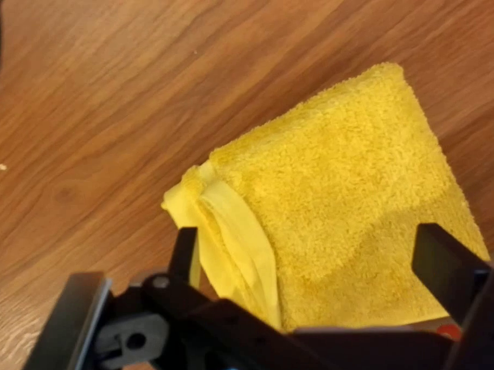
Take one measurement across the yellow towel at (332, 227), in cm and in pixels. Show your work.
Real size ≈ 18.5 cm
Opposite edges: (213, 286), (450, 170)
Apparent size = √((450 − 213)² + (286 − 170)²) = 264 px
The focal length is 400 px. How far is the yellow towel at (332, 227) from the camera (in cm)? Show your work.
Distance from the camera = focal length × real size / apparent size = 400 × 18.5 / 264 = 28.0 cm
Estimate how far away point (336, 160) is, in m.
0.258
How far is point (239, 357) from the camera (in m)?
0.080
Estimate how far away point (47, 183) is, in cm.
30.5
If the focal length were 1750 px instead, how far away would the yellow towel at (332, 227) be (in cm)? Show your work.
Distance from the camera = focal length × real size / apparent size = 1750 × 18.5 / 264 = 122.6 cm
